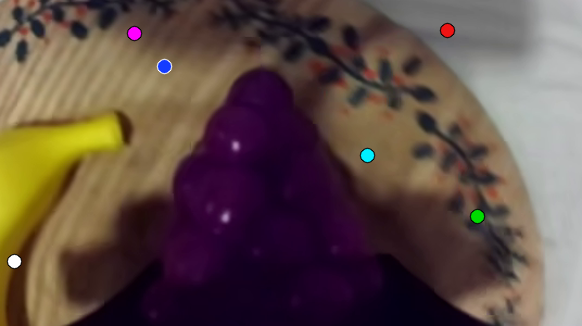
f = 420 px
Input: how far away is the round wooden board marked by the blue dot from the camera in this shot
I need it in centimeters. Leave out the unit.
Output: 12.5
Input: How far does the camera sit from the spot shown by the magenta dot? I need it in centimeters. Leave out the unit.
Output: 12.2
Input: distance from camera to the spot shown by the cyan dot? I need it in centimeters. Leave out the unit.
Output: 13.3
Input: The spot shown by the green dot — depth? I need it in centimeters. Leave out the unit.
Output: 13.8
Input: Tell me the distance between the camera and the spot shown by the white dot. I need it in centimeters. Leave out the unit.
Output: 12.7
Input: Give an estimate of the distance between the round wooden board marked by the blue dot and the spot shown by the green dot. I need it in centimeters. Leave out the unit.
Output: 11.6
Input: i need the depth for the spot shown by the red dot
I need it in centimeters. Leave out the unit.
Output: 13.5
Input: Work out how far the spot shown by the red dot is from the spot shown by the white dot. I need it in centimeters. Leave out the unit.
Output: 17.6
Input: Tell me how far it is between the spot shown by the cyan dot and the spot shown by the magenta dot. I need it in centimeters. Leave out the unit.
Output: 8.4
